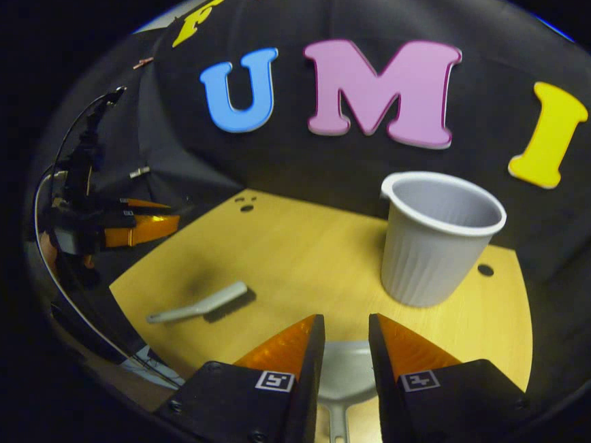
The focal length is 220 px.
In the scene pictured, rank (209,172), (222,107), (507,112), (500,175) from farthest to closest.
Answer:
(209,172)
(222,107)
(500,175)
(507,112)

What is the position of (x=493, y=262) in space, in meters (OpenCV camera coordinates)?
(0.535, 0.131, 0.406)

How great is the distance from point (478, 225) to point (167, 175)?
3.117ft

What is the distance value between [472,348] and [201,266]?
712 mm

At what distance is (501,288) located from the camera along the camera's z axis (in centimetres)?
32.7

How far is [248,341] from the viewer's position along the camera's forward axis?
0.381m

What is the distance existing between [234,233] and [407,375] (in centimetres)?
70.7

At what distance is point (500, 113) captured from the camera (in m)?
0.223

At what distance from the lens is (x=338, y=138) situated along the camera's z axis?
0.481m

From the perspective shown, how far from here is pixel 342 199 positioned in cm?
63.5

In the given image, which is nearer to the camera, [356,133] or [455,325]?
[455,325]

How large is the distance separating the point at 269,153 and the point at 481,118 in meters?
0.557

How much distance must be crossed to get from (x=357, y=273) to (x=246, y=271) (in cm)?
29.0

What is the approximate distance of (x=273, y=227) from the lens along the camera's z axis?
28.25 inches

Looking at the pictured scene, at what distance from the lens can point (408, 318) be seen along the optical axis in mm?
358

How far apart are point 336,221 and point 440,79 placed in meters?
0.551

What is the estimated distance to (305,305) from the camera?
0.446 metres

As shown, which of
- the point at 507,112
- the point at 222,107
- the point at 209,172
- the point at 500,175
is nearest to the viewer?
the point at 507,112

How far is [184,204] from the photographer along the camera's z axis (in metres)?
0.809

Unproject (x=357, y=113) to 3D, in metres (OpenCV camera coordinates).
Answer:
(0.121, -0.267, 0.404)

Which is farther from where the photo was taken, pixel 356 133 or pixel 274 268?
pixel 274 268

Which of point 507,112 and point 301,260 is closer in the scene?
point 507,112

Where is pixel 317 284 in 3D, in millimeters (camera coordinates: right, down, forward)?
(48, 169, 493)
